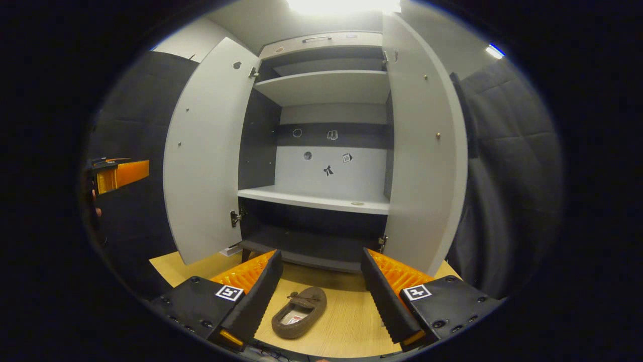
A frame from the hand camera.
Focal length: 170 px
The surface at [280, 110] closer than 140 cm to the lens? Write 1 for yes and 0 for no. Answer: 1
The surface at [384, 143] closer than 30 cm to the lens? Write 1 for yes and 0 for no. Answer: 0
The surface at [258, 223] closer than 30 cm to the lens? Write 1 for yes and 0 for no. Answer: 0
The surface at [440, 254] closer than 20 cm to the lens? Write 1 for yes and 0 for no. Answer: 1
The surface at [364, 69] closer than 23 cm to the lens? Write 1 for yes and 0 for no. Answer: 0
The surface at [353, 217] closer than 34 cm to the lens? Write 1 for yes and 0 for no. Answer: 0
